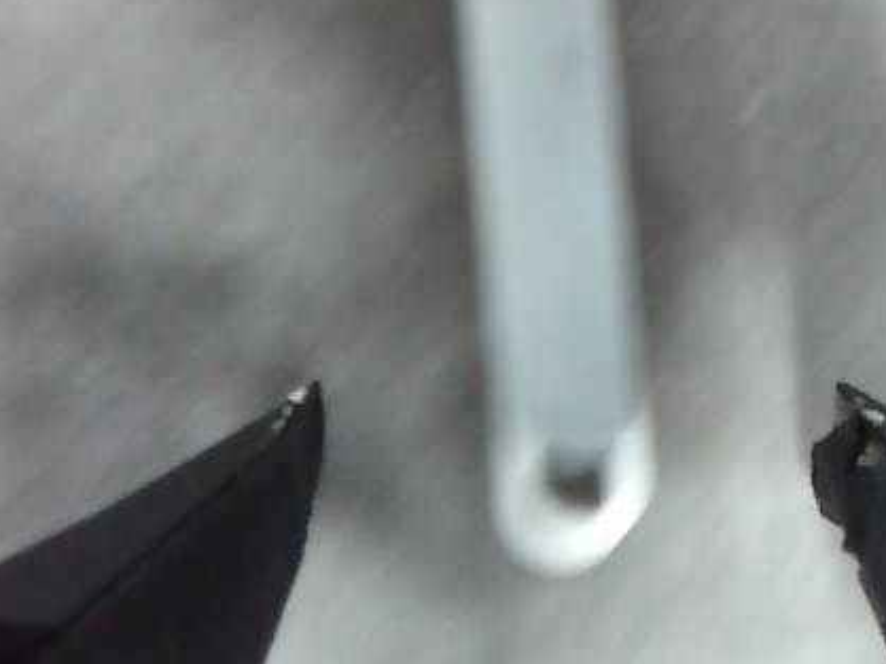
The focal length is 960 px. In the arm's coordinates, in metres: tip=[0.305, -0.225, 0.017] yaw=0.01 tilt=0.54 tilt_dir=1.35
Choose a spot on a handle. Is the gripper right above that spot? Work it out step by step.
Handle: pixel (537, 141)
Spot straight below the gripper: (569, 419)
Error right in the image ≈ -0.005 m
Error up in the image ≈ 0.041 m
Image right, in the arm's axes = (cos(yaw), sin(yaw)) = (cos(0.01), sin(0.01)) = (1.000, 0.010)
Image up, in the arm's axes = (-sin(yaw), cos(yaw)) = (-0.010, 1.000)
Move = error right × image right + error up × image up = -0.005 × (1.000, 0.010) + 0.041 × (-0.010, 1.000) = (-0.005, 0.041) m
Target = tip + move = (0.305, -0.225) + (-0.005, 0.041) = (0.300, -0.184) m
Length of the move = √((-0.005)² + 0.041²) = 0.041 m
Lined up (within 0.02 m)? 0.041 ≥ 0.02, so no
